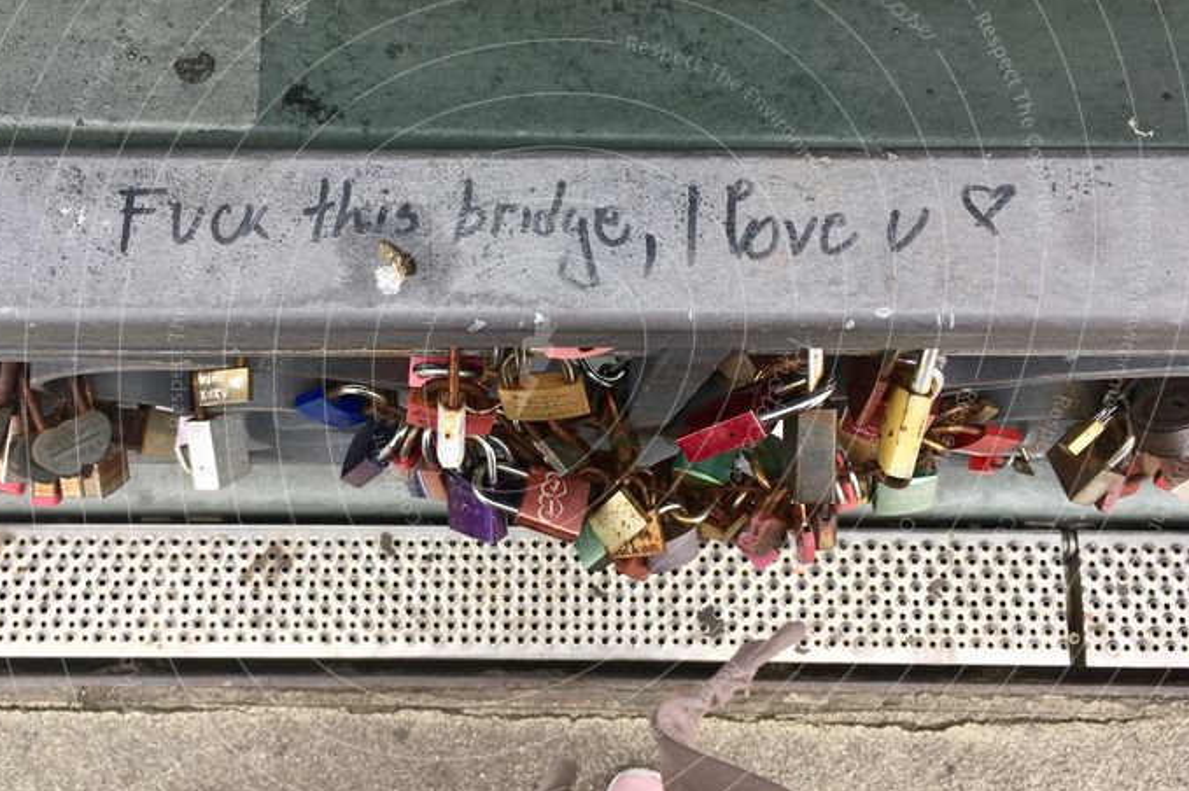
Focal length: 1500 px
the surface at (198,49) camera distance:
647mm
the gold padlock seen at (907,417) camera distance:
773mm
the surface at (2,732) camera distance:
1069mm
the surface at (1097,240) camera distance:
619mm
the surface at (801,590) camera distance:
1021mm
